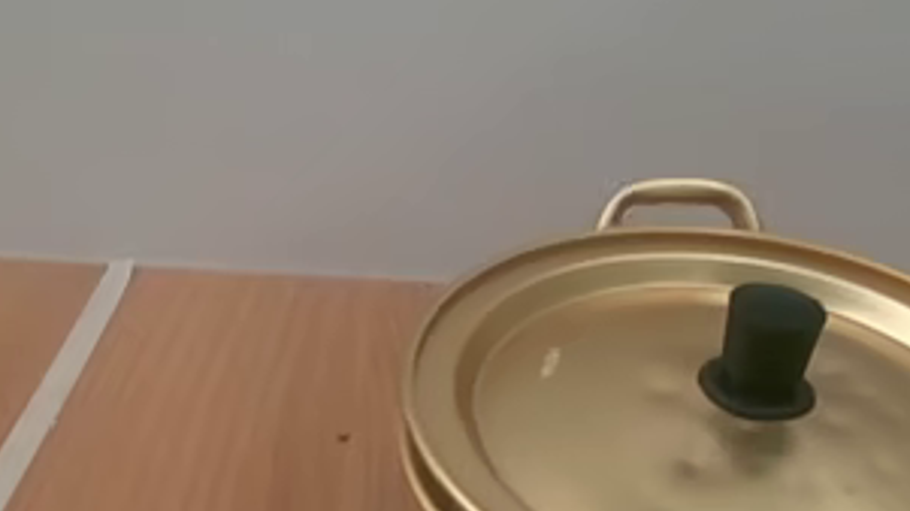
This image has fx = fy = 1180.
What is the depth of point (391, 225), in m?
0.483
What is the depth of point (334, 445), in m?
0.393
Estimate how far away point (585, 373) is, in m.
0.299
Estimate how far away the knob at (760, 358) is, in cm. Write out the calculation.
Physical span: about 3.4 cm
Edge pixels: (753, 419), (769, 284)
Span in the image = sqrt((769 - 753)^2 + (419 - 284)^2) = 136 px
Distance = focal length * physical span / span in the image = 1180 * 3.4 / 136 = 29.5 cm
